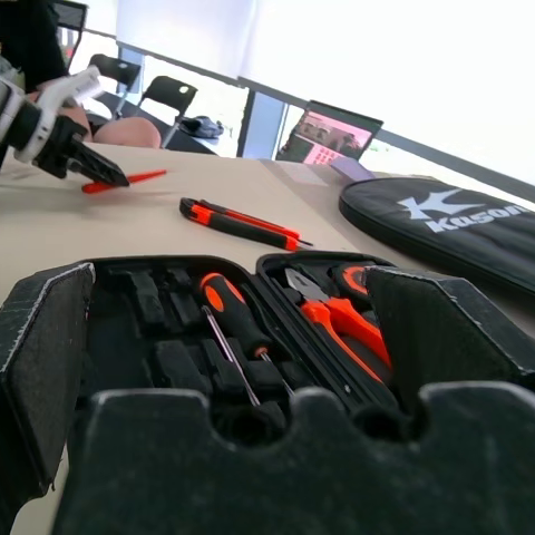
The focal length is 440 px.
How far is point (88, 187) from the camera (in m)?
0.48
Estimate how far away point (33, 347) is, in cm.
6.5
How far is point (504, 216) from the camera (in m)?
0.52
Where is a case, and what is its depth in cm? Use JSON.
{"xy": [98, 356], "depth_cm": 25.3}
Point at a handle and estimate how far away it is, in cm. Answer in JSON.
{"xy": [226, 303], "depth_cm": 30.1}
